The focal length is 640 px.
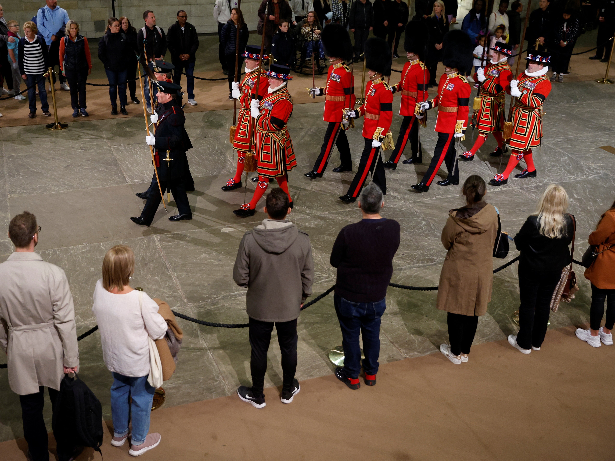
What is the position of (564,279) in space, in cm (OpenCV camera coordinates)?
(190, 36, 470)

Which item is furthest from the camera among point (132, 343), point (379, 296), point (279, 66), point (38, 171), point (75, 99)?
point (75, 99)

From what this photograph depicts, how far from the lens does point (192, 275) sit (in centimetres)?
573

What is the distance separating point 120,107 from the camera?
1007 centimetres

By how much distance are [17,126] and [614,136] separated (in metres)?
8.66

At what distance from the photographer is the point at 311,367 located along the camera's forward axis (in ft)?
15.2

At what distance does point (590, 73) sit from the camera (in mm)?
12579

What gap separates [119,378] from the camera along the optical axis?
362 centimetres

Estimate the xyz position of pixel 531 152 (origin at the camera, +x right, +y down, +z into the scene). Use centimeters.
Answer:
(280, -98, 797)

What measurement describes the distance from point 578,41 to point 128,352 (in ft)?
49.7

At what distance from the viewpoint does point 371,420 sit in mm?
4144

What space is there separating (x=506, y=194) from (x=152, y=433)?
5.22 metres

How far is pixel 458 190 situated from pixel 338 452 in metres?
4.48

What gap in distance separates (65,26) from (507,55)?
6.41 m

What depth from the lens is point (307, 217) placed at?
686 centimetres

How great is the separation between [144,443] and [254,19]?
42.2ft

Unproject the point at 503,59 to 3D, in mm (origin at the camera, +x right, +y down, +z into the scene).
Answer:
(2444, -2133, 7955)

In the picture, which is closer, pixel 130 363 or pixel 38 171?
pixel 130 363

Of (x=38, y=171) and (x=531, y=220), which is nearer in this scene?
(x=531, y=220)

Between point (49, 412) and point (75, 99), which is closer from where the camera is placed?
point (49, 412)

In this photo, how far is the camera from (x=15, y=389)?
3.47 m

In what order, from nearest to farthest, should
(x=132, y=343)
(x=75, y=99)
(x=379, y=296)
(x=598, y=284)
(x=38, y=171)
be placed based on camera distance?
(x=132, y=343)
(x=379, y=296)
(x=598, y=284)
(x=38, y=171)
(x=75, y=99)

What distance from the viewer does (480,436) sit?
4055mm
